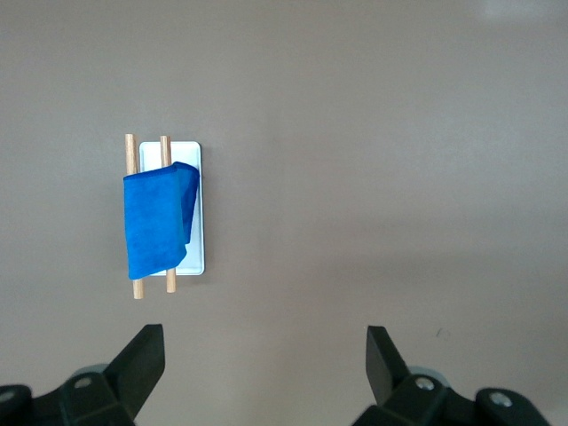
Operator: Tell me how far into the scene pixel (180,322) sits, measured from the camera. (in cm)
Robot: ~64.7 cm
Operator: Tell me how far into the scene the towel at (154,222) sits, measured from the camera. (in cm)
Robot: ~50.3 cm
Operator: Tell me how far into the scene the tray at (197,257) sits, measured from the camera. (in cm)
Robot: ~63.2 cm
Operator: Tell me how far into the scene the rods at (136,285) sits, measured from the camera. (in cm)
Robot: ~50.9 cm
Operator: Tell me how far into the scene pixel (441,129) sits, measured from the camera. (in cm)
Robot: ~62.7 cm
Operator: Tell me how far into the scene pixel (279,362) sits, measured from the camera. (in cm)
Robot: ~66.1 cm
